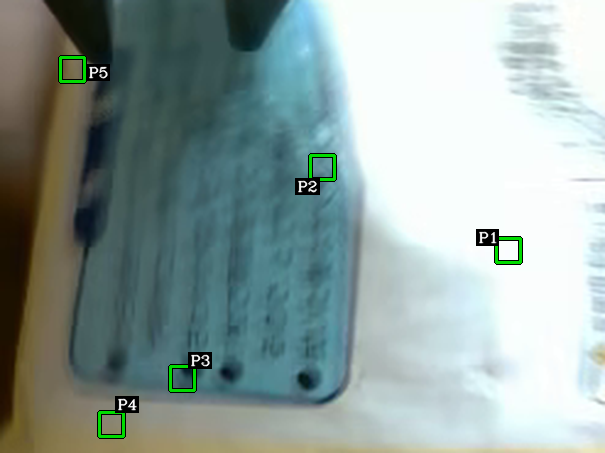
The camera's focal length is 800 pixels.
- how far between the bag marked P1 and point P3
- 1.9 inches
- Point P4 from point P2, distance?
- 1.7 inches
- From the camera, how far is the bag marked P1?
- 4.4 inches
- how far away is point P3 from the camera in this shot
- 3.8 inches
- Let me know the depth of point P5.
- 5.0 inches
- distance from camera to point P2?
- 4.1 inches
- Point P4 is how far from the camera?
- 3.9 inches
